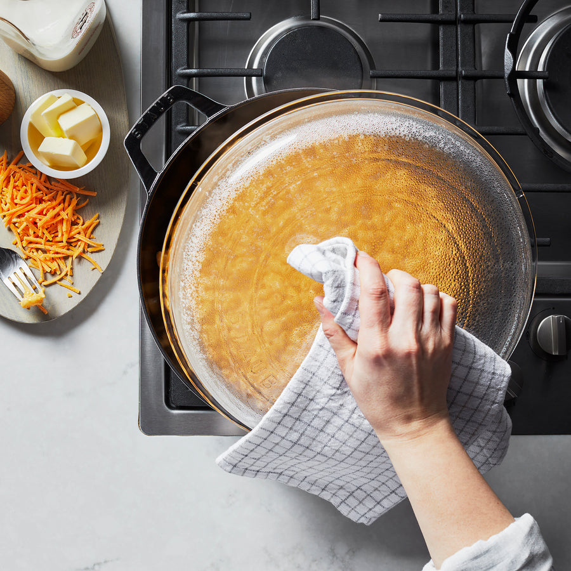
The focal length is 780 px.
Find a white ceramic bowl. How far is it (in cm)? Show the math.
Position in the image: (33, 139)
Endpoints: (23, 148), (110, 129)
Size in pixels = sqrt((110 - 23)^2 + (148 - 129)^2) = 89 px
True size: about 8.0 cm
Depth = focal length * true size / size in pixels = 780 * 8.0 / 89 = 70.1 cm
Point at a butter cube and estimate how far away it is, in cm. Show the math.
Position in the image: (62, 153)
Endpoints: (39, 146), (86, 160)
Size in pixels = sqrt((86 - 39)^2 + (160 - 146)^2) = 49 px
True size: about 4.3 cm
Depth = focal length * true size / size in pixels = 780 * 4.3 / 49 = 68.4 cm
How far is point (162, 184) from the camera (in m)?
0.550
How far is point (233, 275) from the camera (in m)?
0.496
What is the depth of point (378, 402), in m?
0.462
